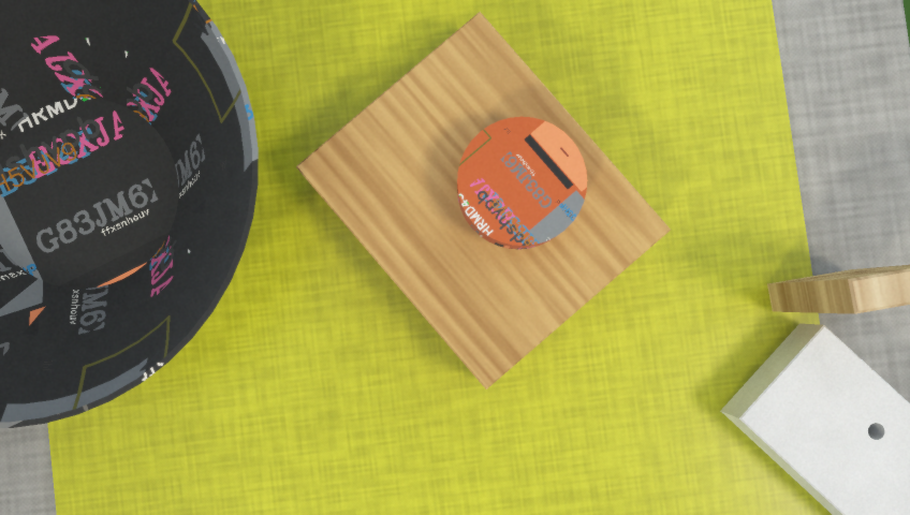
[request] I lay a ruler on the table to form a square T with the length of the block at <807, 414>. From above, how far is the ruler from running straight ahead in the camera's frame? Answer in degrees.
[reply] 43°
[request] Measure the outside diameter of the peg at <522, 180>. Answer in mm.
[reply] 40 mm
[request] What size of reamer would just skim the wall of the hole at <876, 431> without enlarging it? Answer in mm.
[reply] 6 mm
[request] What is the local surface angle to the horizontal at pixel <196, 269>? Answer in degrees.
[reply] 53°
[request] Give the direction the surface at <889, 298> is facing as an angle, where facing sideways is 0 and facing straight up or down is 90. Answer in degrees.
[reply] 90°
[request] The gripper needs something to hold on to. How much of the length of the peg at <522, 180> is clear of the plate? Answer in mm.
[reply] 17 mm
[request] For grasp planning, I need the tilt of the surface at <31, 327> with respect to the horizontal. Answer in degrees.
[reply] 52°
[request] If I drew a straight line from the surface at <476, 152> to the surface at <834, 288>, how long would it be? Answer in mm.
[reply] 114 mm
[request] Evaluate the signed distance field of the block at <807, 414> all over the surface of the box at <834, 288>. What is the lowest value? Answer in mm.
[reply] 6 mm
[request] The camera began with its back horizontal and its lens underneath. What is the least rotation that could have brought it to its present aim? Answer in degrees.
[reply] 3°
